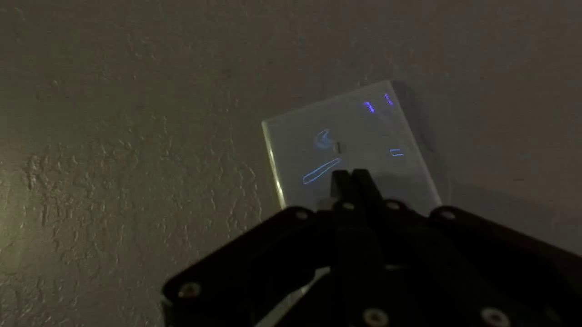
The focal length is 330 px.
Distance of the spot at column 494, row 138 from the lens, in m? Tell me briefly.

That's 0.174 meters.

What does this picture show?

A black gripper is in front of a pale square panel with glowing blue and purple marks, set against a dull, textured surface.

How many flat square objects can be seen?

Just one

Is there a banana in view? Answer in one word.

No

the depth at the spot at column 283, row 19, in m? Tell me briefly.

Depth: 0.228 meters.

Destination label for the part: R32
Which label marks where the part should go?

The part should go to R32.

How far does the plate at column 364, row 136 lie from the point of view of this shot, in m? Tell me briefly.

Close to 0.188 meters.

